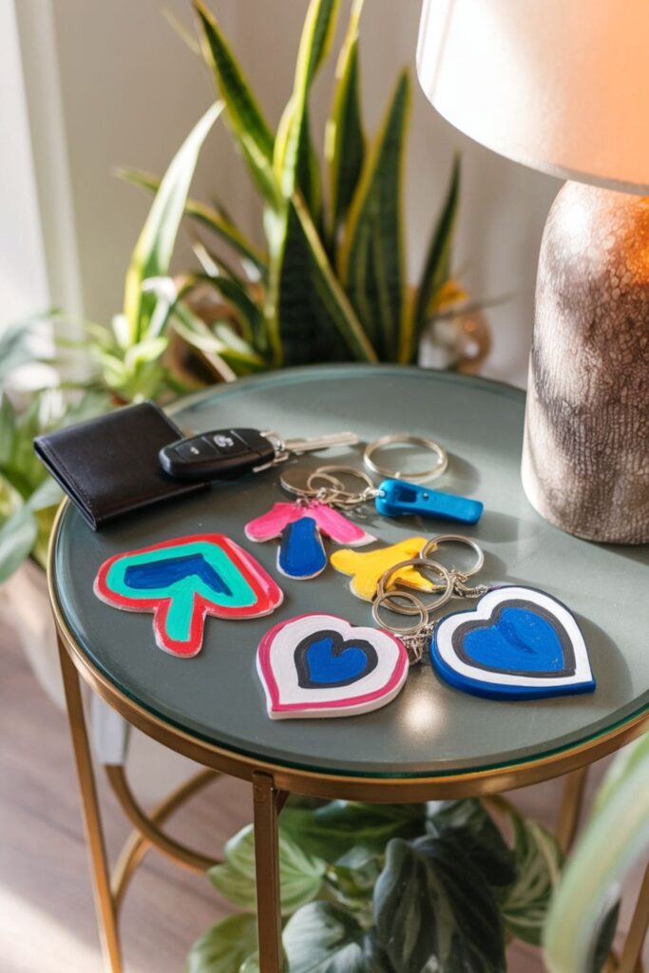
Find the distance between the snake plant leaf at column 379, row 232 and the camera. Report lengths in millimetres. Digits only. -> 1083
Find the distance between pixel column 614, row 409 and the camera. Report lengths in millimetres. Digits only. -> 783
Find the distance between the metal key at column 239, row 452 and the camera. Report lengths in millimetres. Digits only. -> 860
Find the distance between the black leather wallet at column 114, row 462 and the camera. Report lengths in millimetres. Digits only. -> 847
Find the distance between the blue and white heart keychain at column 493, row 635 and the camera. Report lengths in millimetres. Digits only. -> 775
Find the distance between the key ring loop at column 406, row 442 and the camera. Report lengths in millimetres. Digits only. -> 904
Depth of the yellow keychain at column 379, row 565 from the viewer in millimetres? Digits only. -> 813
